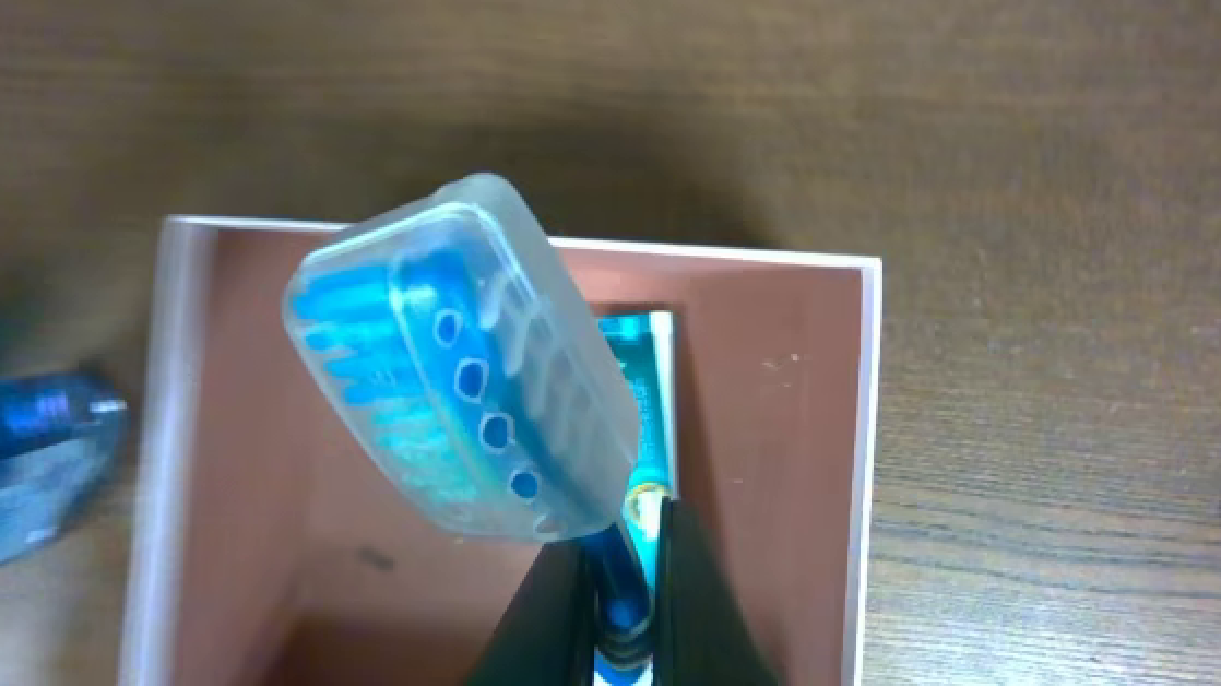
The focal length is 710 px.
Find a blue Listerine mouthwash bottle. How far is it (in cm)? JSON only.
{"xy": [14, 442], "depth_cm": 26.3}
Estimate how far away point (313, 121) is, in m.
0.298
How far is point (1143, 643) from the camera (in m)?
0.251
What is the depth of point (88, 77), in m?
0.310
